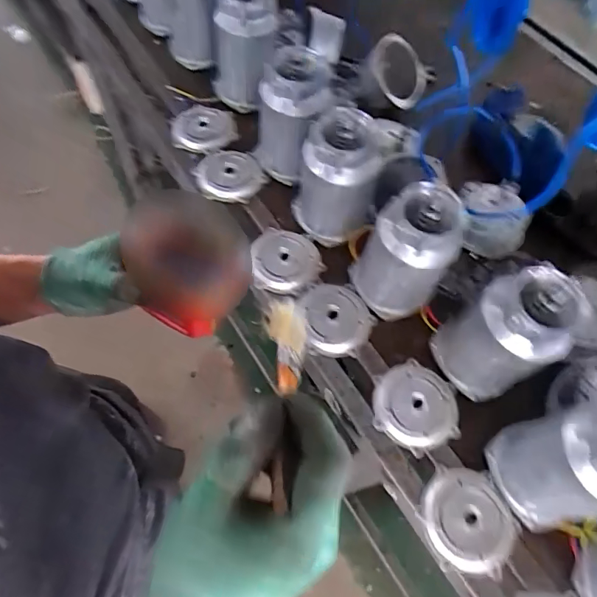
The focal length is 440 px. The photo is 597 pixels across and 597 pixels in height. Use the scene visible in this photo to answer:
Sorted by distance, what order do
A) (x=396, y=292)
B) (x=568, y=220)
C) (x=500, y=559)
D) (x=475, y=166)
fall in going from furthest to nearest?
(x=475, y=166), (x=568, y=220), (x=396, y=292), (x=500, y=559)

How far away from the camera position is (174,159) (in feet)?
2.99

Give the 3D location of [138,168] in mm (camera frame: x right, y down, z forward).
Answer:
(-646, -524, 1773)

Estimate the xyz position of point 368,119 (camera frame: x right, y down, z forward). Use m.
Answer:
(0.106, -0.271, 0.667)

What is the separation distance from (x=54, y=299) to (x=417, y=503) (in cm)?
52.9

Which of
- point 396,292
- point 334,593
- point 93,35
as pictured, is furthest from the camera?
point 334,593

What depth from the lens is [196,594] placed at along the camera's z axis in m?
0.21

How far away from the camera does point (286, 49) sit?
729mm

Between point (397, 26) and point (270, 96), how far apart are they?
34.9 cm

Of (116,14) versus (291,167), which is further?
(116,14)

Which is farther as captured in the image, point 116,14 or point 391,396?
point 116,14

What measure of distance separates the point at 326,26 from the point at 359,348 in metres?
0.70

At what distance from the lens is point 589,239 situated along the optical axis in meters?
0.83

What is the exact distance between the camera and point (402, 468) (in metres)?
0.64

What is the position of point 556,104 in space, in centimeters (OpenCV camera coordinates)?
(54.4, -40.9, 92.7)

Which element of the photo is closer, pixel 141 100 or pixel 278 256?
pixel 278 256

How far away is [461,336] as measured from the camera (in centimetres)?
63.6

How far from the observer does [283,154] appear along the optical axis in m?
0.85

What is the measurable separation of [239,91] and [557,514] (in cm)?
94.1

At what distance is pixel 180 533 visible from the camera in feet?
0.72

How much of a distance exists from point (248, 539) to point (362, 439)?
49.9cm

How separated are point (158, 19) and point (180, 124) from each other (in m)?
0.32

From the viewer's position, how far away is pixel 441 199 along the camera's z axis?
0.60 metres
